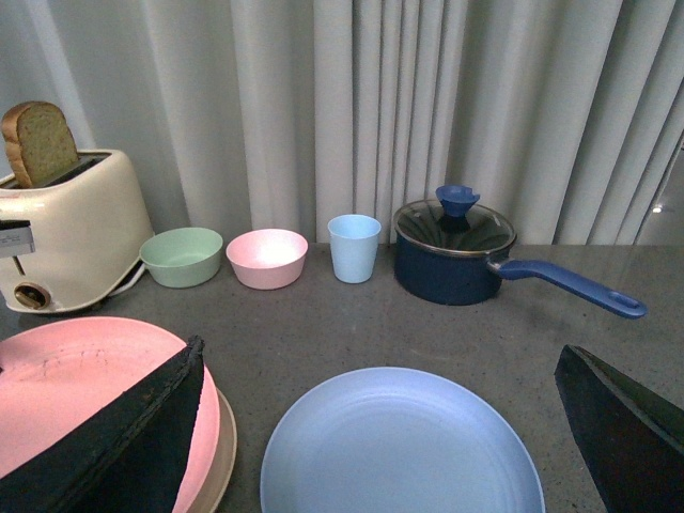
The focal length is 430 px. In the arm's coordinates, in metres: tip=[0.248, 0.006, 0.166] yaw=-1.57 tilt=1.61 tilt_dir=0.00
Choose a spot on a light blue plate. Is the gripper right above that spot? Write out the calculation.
Light blue plate: pixel (401, 450)
Going straight down, the gripper lands: below the picture
Gap right in the picture ≈ 0.038 m
Gap up in the picture ≈ 0.178 m
Picture right, in the arm's axes = (cos(yaw), sin(yaw)) = (cos(-1.57), sin(-1.57)) = (0.001, -1.000)
Picture up, in the arm's axes = (-sin(yaw), cos(yaw)) = (1.000, 0.001)
Move = gap right × picture right + gap up × picture up = 0.038 × (0.001, -1.000) + 0.178 × (1.000, 0.001) = (0.178, -0.038) m
Goal = tip + move = (0.248, 0.006) + (0.178, -0.038) = (0.426, -0.032) m
Distance to move = √(0.178² + (-0.038)²) = 0.182 m
Lined up (within 0.02 m)? 0.182 ≥ 0.02, so no
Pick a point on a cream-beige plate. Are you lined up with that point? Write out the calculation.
Cream-beige plate: pixel (222, 450)
Going straight down, the gripper lands: below the picture
Gap right in the picture ≈ -0.113 m
Gap up in the picture ≈ 0.159 m
Picture right, in the arm's axes = (cos(yaw), sin(yaw)) = (cos(-1.57), sin(-1.57)) = (0.001, -1.000)
Picture up, in the arm's axes = (-sin(yaw), cos(yaw)) = (1.000, 0.001)
Move = gap right × picture right + gap up × picture up = -0.113 × (0.001, -1.000) + 0.159 × (1.000, 0.001) = (0.159, 0.113) m
Goal = tip + move = (0.248, 0.006) + (0.159, 0.113) = (0.407, 0.119) m
Distance to move = √(0.159² + 0.113²) = 0.195 m
Lined up (within 0.02 m)? 0.195 ≥ 0.02, so no
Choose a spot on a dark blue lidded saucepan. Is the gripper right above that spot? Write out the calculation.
Dark blue lidded saucepan: pixel (454, 251)
Going straight down, the gripper lands: below the picture
Gap right in the picture ≈ 0.127 m
Gap up in the picture ≈ 0.395 m
Picture right, in the arm's axes = (cos(yaw), sin(yaw)) = (cos(-1.57), sin(-1.57)) = (0.001, -1.000)
Picture up, in the arm's axes = (-sin(yaw), cos(yaw)) = (1.000, 0.001)
Move = gap right × picture right + gap up × picture up = 0.127 × (0.001, -1.000) + 0.395 × (1.000, 0.001) = (0.395, -0.127) m
Goal = tip + move = (0.248, 0.006) + (0.395, -0.127) = (0.643, -0.121) m
Distance to move = √(0.395² + (-0.127)²) = 0.415 m
Lined up (within 0.02 m)? 0.415 ≥ 0.02, so no
